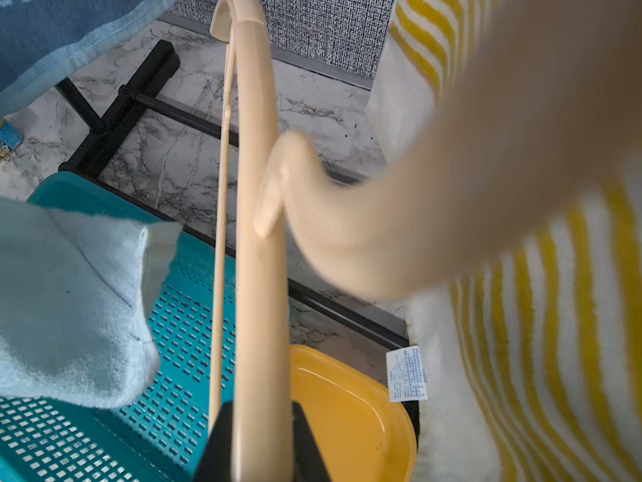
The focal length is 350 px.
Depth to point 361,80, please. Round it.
57 cm
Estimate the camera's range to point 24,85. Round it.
29 cm
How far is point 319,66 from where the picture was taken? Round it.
59 cm
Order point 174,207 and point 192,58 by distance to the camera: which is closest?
point 174,207
